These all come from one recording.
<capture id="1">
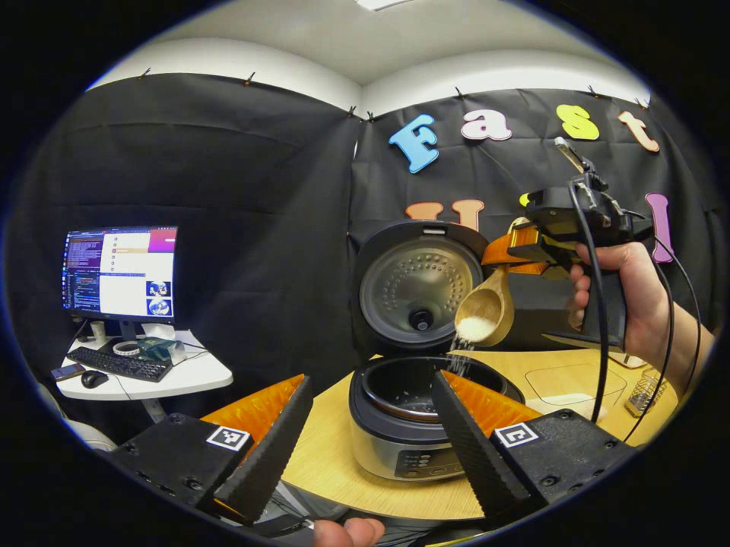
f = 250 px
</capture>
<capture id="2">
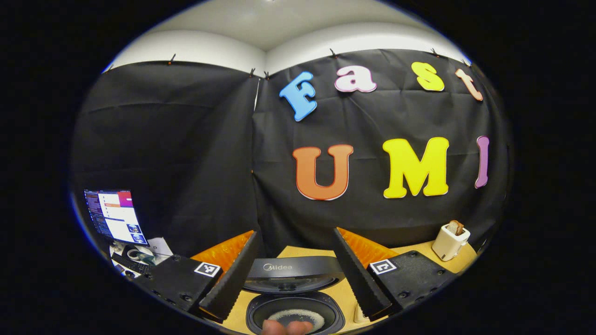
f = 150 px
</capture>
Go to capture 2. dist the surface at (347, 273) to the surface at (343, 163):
23.4 inches
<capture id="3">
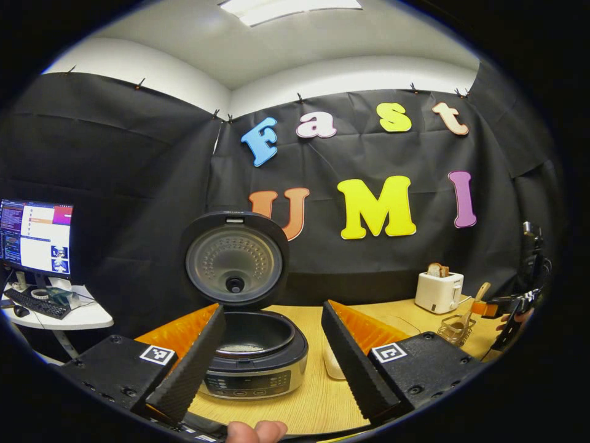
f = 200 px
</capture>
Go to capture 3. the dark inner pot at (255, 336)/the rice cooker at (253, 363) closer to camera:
the rice cooker
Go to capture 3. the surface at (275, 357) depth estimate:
7.9 inches
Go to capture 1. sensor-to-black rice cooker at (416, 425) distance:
7.0 inches
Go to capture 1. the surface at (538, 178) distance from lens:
23.6 inches
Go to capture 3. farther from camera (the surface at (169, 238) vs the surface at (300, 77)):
the surface at (300, 77)
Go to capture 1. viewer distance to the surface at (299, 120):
32.8 inches
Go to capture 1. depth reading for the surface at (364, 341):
14.1 inches
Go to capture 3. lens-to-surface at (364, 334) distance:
3.6 inches
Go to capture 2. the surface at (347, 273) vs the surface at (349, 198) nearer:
the surface at (347, 273)
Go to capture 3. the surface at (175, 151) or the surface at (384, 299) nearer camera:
the surface at (384, 299)
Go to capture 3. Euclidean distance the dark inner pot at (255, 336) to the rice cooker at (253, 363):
6.7 inches
